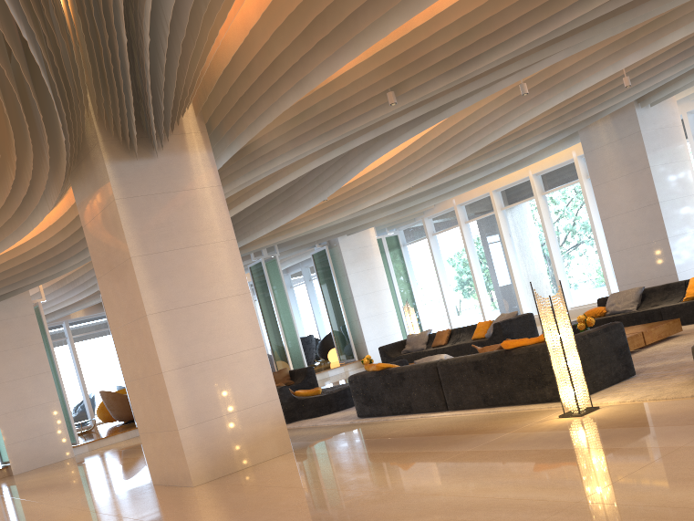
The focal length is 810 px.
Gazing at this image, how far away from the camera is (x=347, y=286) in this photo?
21.8 metres

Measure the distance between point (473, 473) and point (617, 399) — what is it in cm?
196

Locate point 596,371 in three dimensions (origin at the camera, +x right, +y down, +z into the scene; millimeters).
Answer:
(2364, 1048, 7521)

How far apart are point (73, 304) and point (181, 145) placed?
48.0ft

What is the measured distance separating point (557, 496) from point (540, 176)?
50.8 ft

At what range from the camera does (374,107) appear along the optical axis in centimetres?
958

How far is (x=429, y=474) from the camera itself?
596cm

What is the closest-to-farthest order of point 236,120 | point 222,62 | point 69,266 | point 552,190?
point 222,62, point 236,120, point 69,266, point 552,190

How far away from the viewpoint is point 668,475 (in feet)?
14.1

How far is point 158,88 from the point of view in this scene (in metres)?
7.56

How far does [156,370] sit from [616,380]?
4732 millimetres

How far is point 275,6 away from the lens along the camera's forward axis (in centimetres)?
707

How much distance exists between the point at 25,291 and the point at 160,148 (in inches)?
342

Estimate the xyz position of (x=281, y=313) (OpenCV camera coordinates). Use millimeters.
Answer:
(-1719, 1391, 21213)

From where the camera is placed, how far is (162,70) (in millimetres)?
6786

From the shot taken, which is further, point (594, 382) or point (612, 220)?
point (612, 220)

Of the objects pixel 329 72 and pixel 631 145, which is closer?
pixel 329 72

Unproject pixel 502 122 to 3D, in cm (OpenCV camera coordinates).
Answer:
(241, -211, 1267)

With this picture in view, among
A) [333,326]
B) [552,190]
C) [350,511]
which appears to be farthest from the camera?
[333,326]

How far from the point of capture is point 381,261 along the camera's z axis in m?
22.4

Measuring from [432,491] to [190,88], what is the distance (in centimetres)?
505

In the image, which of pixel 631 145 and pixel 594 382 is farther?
pixel 631 145

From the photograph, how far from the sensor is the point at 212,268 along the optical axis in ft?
29.7
